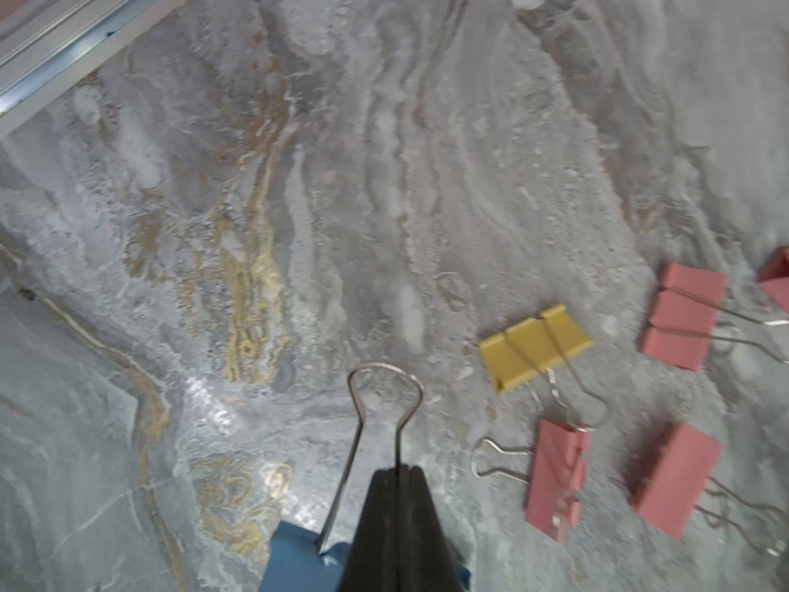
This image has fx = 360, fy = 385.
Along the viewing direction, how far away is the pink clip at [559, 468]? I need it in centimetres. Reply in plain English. I'd say 17.9 cm.
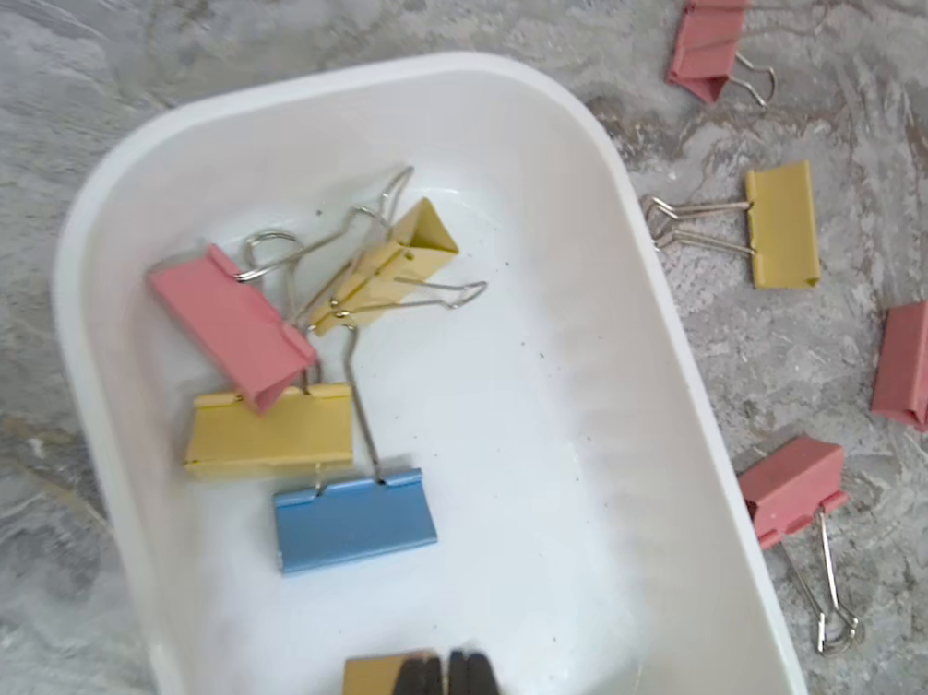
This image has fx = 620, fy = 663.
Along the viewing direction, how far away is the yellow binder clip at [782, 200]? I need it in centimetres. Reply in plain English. I'd say 26.6 cm.
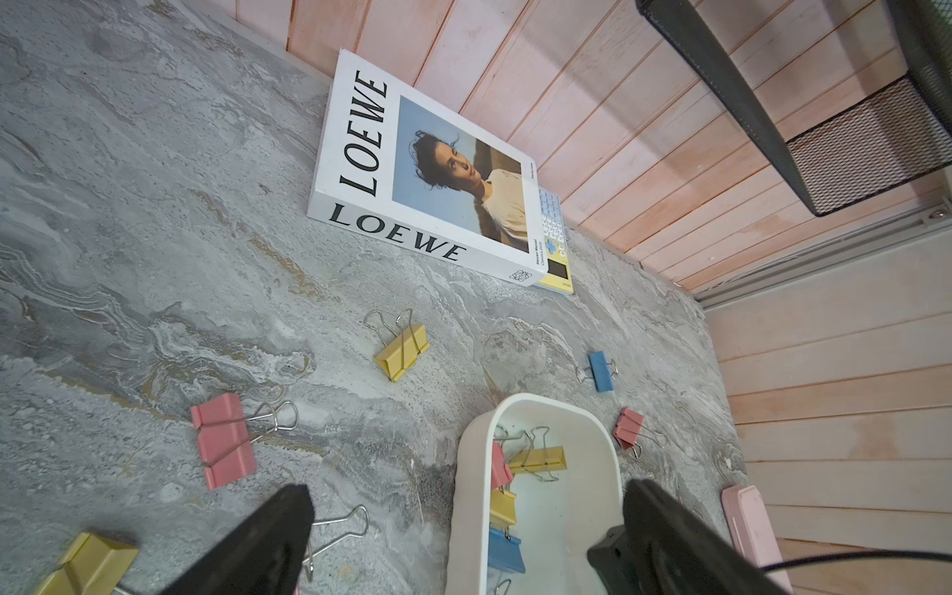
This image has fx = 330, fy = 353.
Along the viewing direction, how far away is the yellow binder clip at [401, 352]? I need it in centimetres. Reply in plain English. I'd say 29.3 cm.
